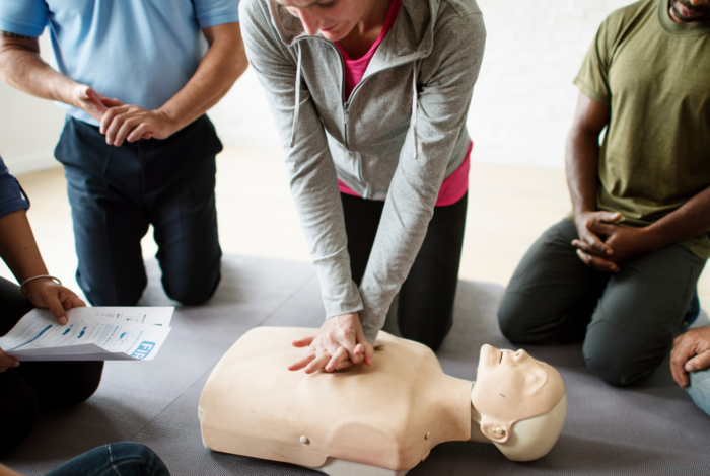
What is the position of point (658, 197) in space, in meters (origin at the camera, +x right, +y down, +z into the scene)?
(0.91, -0.12, 1.47)

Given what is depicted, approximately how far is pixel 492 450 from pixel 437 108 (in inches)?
32.1

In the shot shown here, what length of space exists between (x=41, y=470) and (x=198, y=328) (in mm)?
661

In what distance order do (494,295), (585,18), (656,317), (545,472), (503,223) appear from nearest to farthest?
(545,472)
(656,317)
(494,295)
(503,223)
(585,18)

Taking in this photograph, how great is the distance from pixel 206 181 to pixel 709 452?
169 centimetres

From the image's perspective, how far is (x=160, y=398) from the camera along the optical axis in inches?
53.6

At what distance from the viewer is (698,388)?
4.21ft

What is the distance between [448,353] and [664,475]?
65 centimetres

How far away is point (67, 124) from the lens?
1672 millimetres

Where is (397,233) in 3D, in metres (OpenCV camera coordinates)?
(0.10, -0.01, 1.13)

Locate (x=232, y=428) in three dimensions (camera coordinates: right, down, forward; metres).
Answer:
(-0.27, 0.42, 1.08)

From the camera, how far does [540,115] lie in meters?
3.65

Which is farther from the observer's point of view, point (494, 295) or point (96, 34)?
point (494, 295)

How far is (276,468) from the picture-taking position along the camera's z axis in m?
1.12

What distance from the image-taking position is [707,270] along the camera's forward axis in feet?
7.16

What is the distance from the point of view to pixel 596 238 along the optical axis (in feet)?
4.86

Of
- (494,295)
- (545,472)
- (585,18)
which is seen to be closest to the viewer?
(545,472)

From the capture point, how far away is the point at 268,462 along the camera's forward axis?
114cm

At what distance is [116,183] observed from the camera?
1.65 metres

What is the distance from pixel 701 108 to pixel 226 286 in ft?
5.62

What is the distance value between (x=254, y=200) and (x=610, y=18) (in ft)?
7.15

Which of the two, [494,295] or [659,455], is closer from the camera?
[659,455]

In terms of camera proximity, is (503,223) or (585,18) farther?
(585,18)
